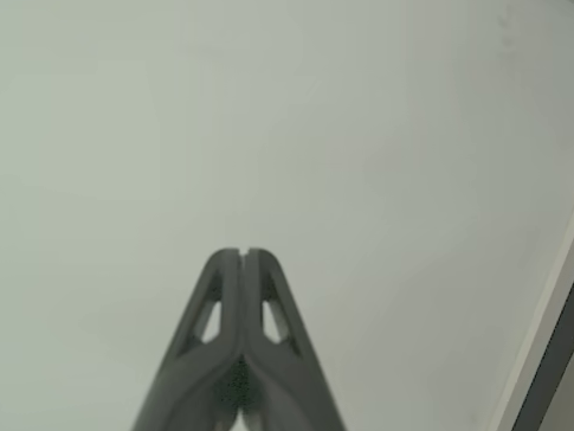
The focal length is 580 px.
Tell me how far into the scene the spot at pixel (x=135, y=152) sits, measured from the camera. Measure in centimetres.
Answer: 57 cm
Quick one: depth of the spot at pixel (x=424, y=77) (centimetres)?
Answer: 57 cm
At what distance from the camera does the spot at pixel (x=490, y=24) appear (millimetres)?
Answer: 561 mm
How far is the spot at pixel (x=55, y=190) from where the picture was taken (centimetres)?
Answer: 58 cm
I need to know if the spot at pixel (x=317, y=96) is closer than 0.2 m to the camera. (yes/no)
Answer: no
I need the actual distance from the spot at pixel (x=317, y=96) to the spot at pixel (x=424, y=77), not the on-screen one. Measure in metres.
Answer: 0.11 m
